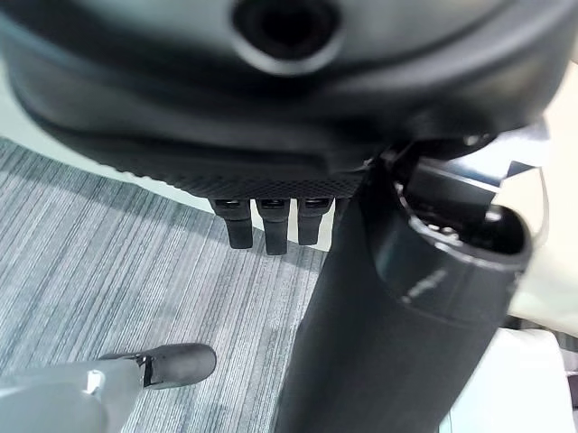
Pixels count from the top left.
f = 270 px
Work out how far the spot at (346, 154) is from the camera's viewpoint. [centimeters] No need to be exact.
6 cm.
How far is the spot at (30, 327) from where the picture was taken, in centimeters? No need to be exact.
44 cm.
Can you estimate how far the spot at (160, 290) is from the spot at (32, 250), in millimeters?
215 mm.
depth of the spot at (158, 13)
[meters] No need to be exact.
0.04 m.
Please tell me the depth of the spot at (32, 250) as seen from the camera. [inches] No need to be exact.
18 in.
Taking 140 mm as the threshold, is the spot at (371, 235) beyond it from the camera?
No.
